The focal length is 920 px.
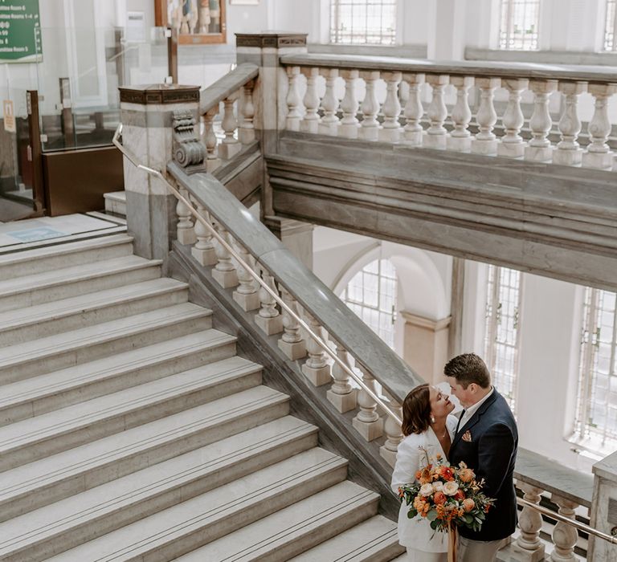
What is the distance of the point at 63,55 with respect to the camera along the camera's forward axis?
33.6ft

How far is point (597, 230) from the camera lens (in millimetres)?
7488

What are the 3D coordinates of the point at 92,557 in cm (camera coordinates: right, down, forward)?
(-136, 175, 582)

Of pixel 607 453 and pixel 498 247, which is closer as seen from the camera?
pixel 498 247

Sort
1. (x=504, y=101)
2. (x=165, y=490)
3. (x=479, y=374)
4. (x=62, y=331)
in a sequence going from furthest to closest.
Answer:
1. (x=504, y=101)
2. (x=62, y=331)
3. (x=165, y=490)
4. (x=479, y=374)

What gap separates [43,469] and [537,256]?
442 centimetres

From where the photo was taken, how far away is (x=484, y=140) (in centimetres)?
834

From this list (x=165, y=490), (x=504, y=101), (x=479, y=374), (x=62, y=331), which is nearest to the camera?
(x=479, y=374)

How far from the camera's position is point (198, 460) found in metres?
6.72

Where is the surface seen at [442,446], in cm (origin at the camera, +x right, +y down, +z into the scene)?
(73, 91, 504)

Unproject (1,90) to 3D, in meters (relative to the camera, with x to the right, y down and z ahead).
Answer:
(-3.30, -2.05, 9.89)

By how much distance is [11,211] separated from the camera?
9984 millimetres

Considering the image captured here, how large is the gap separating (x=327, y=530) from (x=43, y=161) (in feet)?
18.2

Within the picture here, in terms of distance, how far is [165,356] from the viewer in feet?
24.5

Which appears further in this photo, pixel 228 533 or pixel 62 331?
pixel 62 331

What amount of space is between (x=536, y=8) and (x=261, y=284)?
32.1 feet

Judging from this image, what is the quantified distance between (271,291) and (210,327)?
101cm

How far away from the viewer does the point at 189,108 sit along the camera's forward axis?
8.53 m

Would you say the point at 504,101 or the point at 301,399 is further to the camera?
the point at 504,101

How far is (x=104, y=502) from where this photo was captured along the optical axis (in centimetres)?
616

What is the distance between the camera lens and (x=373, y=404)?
699 cm

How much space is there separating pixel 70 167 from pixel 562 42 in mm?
8098

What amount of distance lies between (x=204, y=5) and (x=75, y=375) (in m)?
10.6
